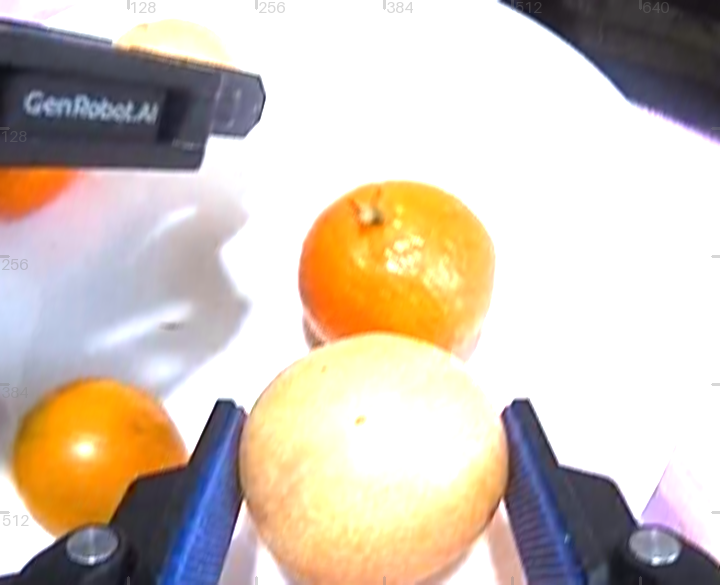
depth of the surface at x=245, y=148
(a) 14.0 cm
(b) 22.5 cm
(b) 22.5 cm
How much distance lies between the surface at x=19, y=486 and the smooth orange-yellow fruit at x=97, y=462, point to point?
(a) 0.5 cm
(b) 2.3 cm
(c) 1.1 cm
(b) 2.3 cm
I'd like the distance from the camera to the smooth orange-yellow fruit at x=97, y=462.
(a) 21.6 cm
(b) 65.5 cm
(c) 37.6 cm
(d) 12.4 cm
(d) 12.4 cm
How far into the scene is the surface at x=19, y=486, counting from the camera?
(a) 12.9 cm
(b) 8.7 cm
(a) 12.9 cm
